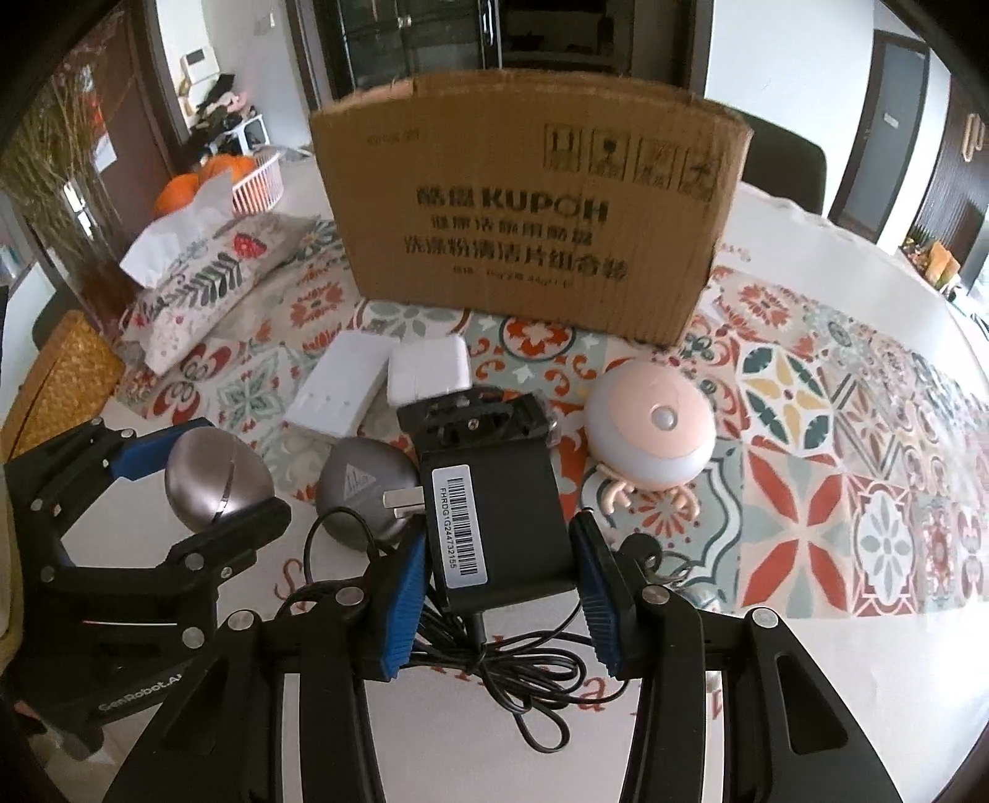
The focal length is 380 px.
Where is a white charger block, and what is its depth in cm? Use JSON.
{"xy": [424, 369], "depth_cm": 19.3}
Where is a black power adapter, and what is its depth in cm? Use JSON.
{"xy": [499, 542], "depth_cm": 10.3}
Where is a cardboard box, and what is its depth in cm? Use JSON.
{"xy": [547, 196], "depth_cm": 16.3}
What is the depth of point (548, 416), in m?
0.18
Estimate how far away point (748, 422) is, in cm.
19.6
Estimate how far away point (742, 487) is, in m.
0.18
